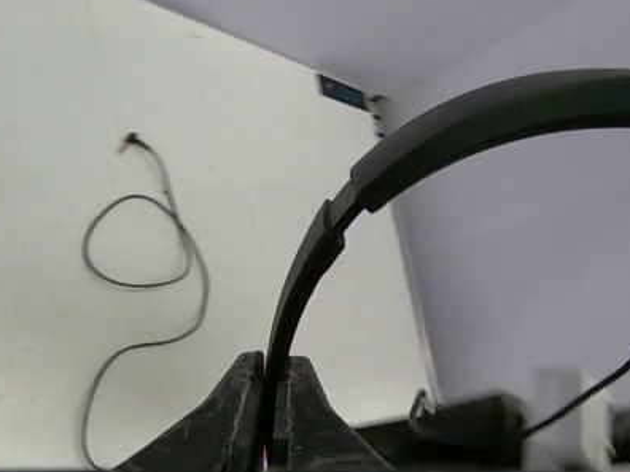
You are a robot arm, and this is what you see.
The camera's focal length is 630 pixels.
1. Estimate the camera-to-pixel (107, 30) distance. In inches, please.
24.7
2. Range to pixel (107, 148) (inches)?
23.0
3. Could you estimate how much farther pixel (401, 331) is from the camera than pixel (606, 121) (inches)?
28.6
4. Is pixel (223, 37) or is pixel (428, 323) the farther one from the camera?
pixel (428, 323)
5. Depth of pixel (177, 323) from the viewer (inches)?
22.7
